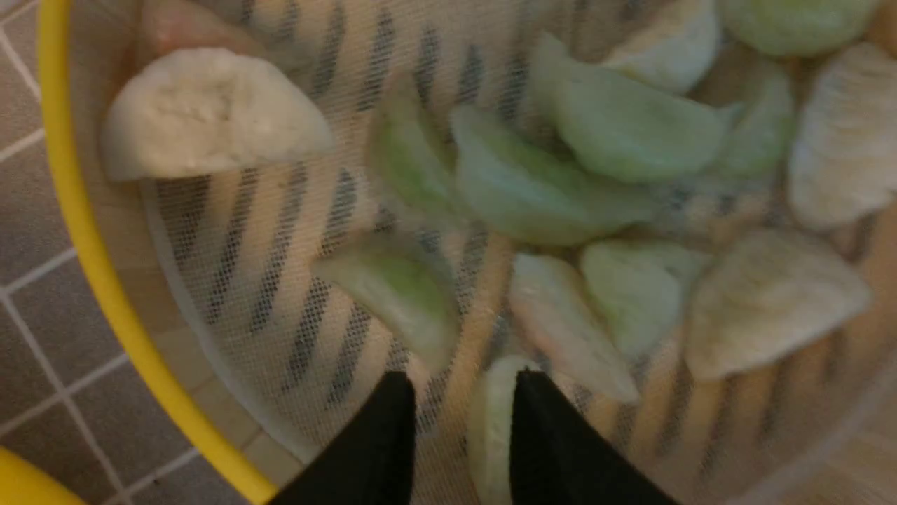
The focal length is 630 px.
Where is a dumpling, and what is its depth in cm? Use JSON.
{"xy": [842, 169], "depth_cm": 17.1}
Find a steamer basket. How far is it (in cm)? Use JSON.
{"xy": [238, 232], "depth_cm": 17.5}
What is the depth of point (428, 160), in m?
0.164
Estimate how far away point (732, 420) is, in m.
0.174
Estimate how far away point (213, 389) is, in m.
0.155
